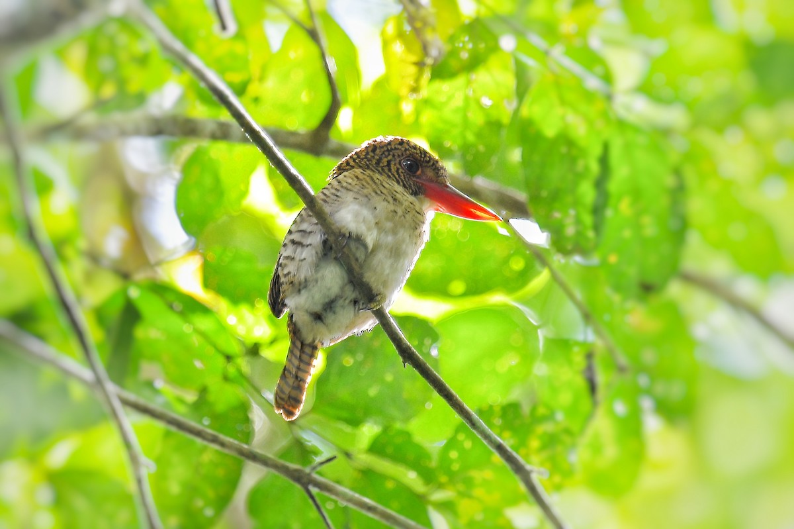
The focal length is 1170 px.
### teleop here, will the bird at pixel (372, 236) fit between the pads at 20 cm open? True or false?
true

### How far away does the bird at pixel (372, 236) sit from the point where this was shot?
63.5 cm

